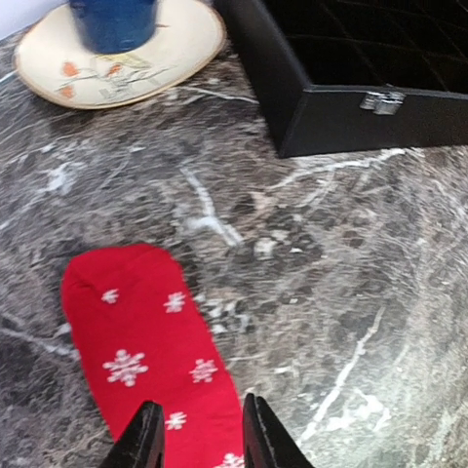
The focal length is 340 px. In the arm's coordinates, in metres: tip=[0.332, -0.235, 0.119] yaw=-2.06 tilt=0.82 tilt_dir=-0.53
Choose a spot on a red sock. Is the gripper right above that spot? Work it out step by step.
Red sock: pixel (150, 352)
Where the gripper would land: (193, 390)
Error right in the picture ≈ -0.026 m
Error up in the picture ≈ 0.023 m
Picture right, in the arm's axes = (cos(yaw), sin(yaw)) = (cos(-2.06), sin(-2.06)) = (-0.470, -0.883)
Picture up, in the arm's axes = (-sin(yaw), cos(yaw)) = (0.883, -0.470)
Move = error right × picture right + error up × picture up = -0.026 × (-0.470, -0.883) + 0.023 × (0.883, -0.470) = (0.033, 0.012) m
Goal = tip + move = (0.332, -0.235) + (0.033, 0.012) = (0.365, -0.223) m
Length of the move = √(0.033² + 0.012²) = 0.035 m
Lined up (within 0.02 m)? 0.035 ≥ 0.02, so no
